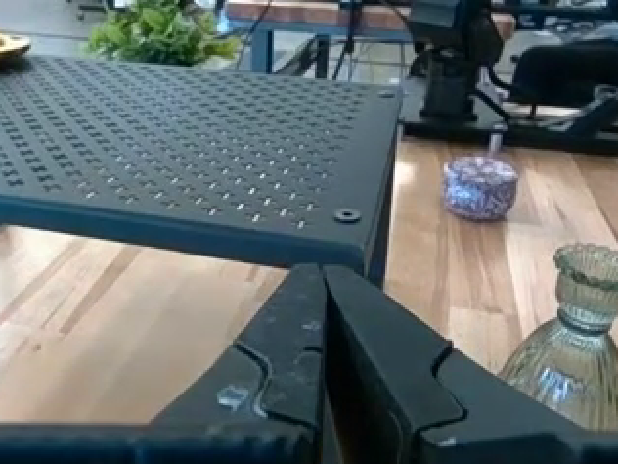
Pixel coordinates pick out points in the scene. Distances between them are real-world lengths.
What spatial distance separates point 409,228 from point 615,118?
13.02 inches

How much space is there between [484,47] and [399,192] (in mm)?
216

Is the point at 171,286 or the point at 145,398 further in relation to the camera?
the point at 171,286

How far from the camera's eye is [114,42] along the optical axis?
2.170ft

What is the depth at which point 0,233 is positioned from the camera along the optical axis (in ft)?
1.569

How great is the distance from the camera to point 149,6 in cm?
65.3

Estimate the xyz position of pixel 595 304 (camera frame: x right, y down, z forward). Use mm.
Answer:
(132, 33, 303)

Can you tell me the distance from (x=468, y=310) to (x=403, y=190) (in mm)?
194

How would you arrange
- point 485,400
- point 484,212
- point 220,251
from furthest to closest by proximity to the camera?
point 484,212
point 220,251
point 485,400

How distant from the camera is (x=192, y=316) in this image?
40.4cm

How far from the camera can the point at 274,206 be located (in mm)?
236

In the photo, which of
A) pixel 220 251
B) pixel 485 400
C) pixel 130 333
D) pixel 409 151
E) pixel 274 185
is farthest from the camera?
pixel 409 151

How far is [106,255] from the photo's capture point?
46.3 cm

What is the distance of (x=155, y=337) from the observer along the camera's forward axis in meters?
0.383

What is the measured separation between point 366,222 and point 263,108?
141 millimetres

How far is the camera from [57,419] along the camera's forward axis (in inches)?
12.39

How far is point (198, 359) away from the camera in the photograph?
36.7 centimetres

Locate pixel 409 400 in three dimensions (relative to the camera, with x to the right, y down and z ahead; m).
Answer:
(0.010, 0.017, 0.065)

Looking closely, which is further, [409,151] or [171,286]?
[409,151]

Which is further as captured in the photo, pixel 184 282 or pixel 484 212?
pixel 484 212

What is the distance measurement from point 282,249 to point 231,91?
189 millimetres

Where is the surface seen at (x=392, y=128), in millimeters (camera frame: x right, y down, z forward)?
(43, -54, 333)

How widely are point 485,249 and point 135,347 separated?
0.283 metres
